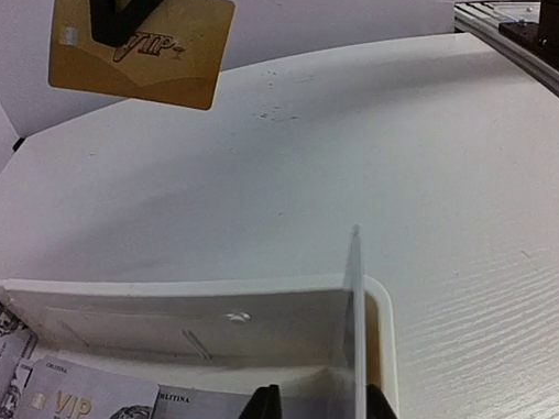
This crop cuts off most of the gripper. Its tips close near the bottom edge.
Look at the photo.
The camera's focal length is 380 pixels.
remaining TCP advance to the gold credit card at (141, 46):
3.9 inches.
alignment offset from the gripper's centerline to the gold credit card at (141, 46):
Left 3.1 inches / up 3.6 inches.
